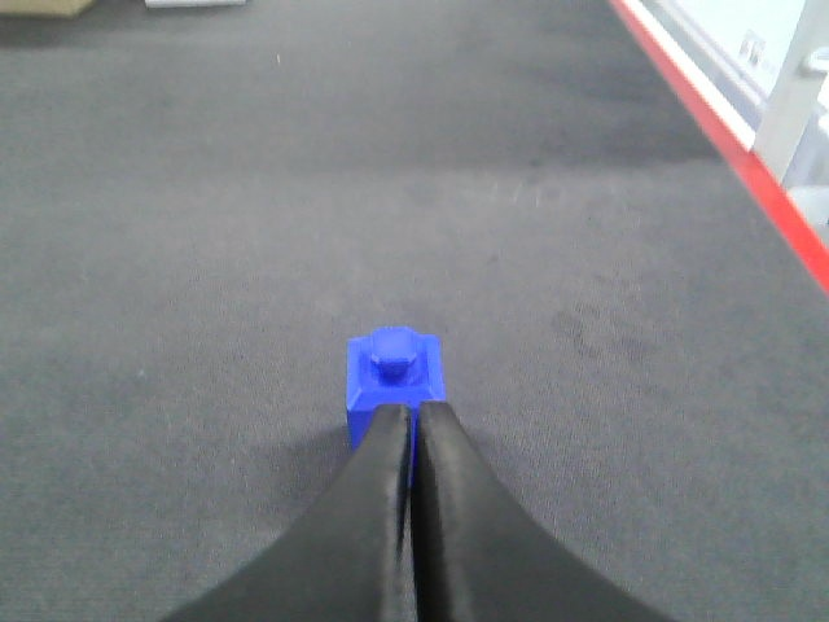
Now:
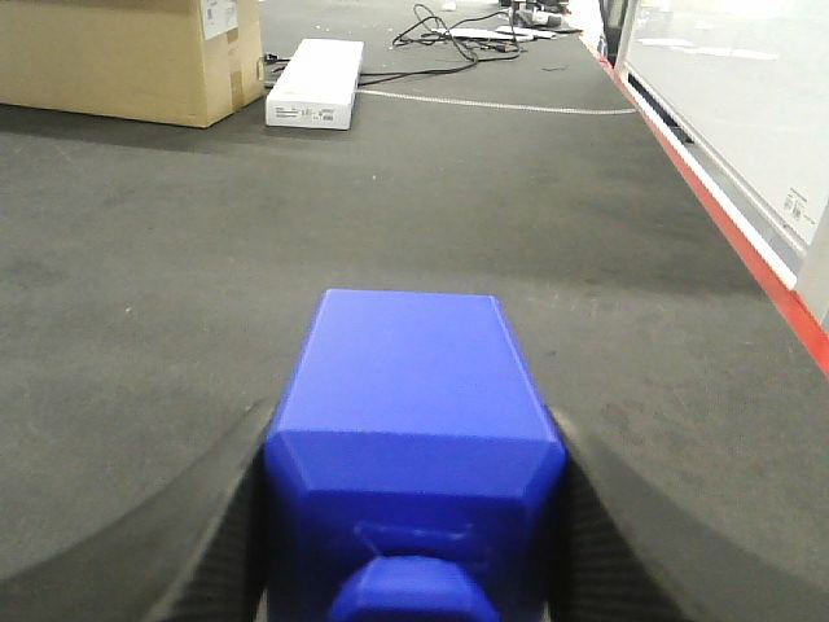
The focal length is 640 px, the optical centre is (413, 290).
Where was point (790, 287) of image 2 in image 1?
[749, 145]
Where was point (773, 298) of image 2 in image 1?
[731, 162]
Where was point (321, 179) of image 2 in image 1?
[216, 68]
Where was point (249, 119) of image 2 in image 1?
[125, 1]
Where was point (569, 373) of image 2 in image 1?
[514, 281]
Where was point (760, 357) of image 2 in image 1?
[721, 234]
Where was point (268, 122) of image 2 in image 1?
[148, 3]
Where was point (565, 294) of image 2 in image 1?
[505, 184]
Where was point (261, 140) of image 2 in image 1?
[140, 26]
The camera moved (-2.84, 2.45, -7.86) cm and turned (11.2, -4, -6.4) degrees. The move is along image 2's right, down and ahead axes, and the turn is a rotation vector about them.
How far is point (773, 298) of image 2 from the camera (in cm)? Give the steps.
In image 1: (731, 162)
Lens distortion: small
Without the rotation = (731, 162) rotated by (-11.2, 4, 6.4) degrees = (789, 326)
Parallax in y = 326 - 298 = 28 px
Pixels from centre = 326 - 290 = 36 px
Depth = (focal length * move down - pixels from centre * move ahead) / parallax = (640 * 2.45 - 36 * (-7.86)) / 28 = (1568 - (-282.96)) / 28 = 1850.96 / 28 = 66.1 cm
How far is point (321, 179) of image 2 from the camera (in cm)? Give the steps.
In image 1: (216, 68)
Lens distortion: small
Without the rotation = (216, 68) rotated by (-11.2, 4, 6.4) degrees = (290, 187)
Parallax in x = 290 - 321 = -31 px
Pixels from centre = 290 - 413 = -123 px
Depth = (focal length * move right - pixels from centre * move ahead) / parallax = (640 * (-2.84) - (-123) * (-7.86)) / (-31) = (-1817.6 - 966.78) / (-31) = -2784.38 / (-31) = 89.8 cm
